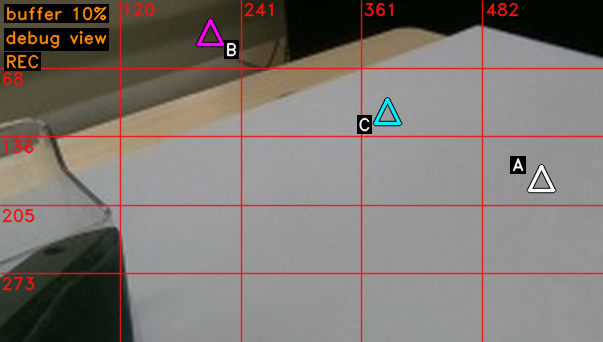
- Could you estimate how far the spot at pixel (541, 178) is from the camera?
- Depth: 14.1 inches.
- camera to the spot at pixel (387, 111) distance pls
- 17.7 inches.
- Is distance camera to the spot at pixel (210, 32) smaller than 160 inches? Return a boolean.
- true
